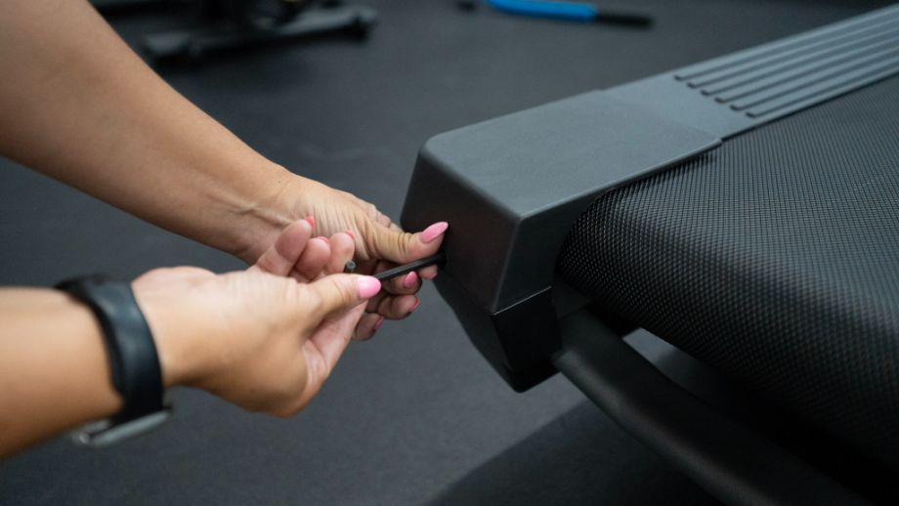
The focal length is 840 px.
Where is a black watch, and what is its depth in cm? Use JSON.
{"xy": [122, 360], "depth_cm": 36.9}
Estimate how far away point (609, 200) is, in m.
0.467
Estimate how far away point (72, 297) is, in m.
0.385
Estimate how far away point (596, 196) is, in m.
0.461
